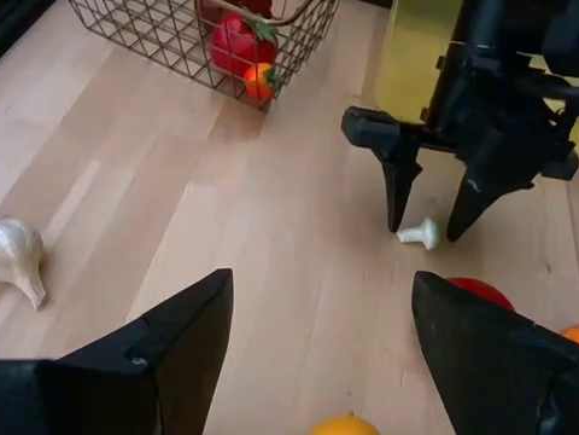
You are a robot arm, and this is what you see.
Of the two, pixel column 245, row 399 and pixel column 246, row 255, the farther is pixel column 246, row 255.
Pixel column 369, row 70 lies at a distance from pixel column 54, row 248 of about 38.3 cm.
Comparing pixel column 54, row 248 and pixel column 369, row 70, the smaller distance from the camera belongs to pixel column 54, row 248.
